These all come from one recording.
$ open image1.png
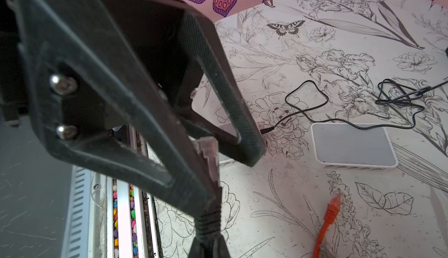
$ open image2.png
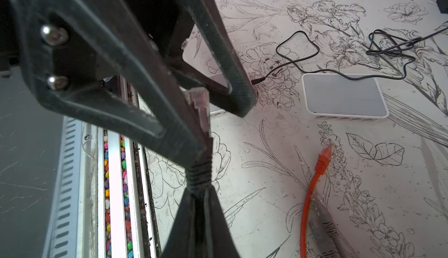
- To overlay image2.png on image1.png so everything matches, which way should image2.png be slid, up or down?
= down
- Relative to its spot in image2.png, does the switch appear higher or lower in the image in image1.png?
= lower
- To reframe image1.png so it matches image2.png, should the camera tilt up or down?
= down
